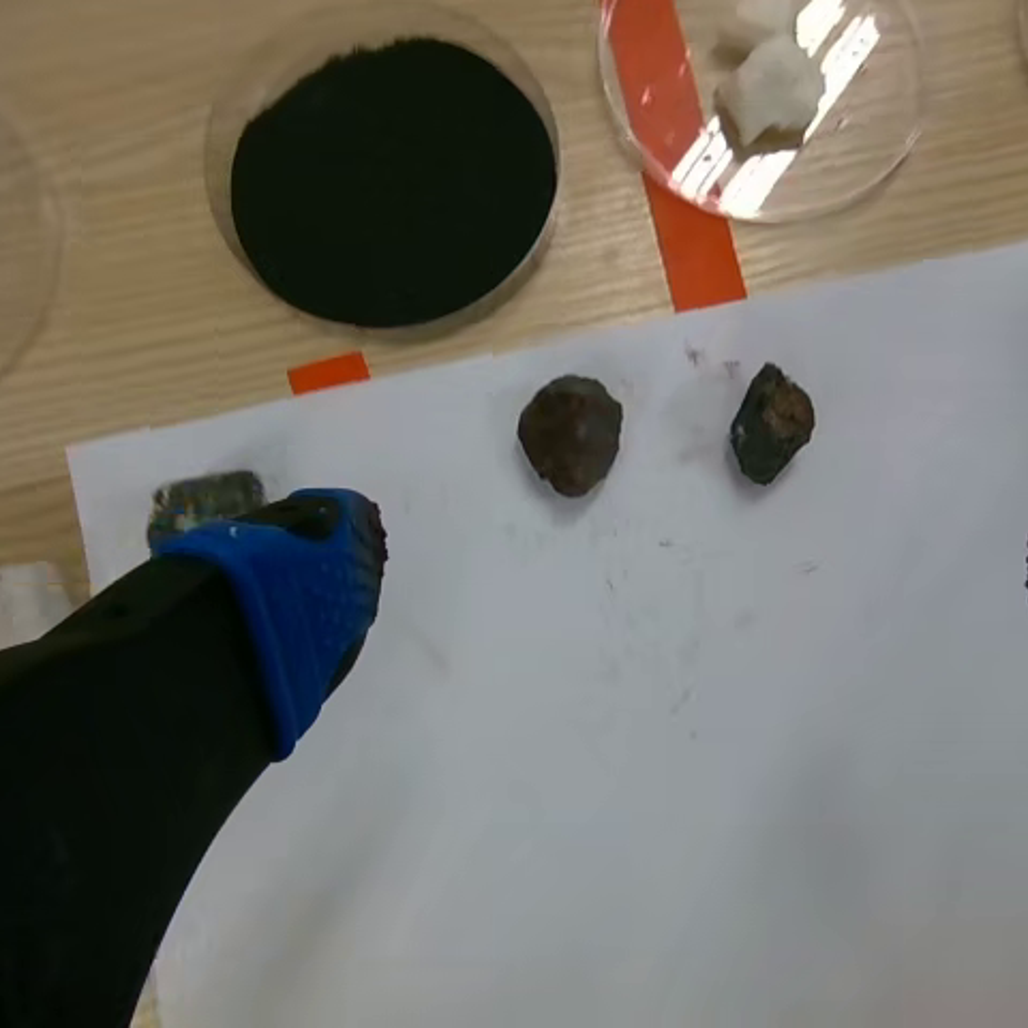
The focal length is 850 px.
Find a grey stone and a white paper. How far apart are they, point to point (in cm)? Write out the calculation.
Grey stone: pixel (202, 504), depth ~ 19.3 cm
White paper: pixel (697, 812), depth ~ 21.1 cm
Offset across the image ~ 13.8 cm
Depth offset = 21.1 - 19.3 = 1.8 cm
Straight-line distance = sqrt(offset across the image**2 + depth offset**2) = sqrt(13.8**2 + 1.8**2) = 13.9 cm
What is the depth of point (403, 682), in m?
0.21
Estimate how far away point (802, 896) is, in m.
0.21
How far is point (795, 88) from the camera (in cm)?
21.8
